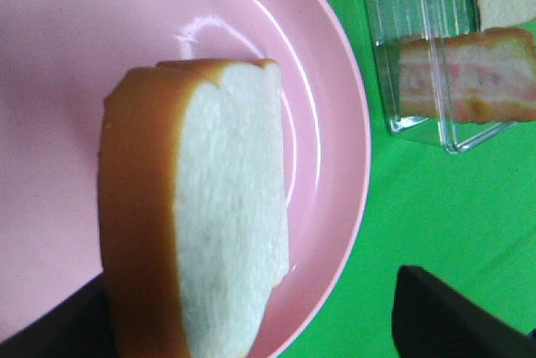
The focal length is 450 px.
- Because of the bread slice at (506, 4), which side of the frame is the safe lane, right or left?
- left
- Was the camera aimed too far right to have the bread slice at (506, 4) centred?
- no
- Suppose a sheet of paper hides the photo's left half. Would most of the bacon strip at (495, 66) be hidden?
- no
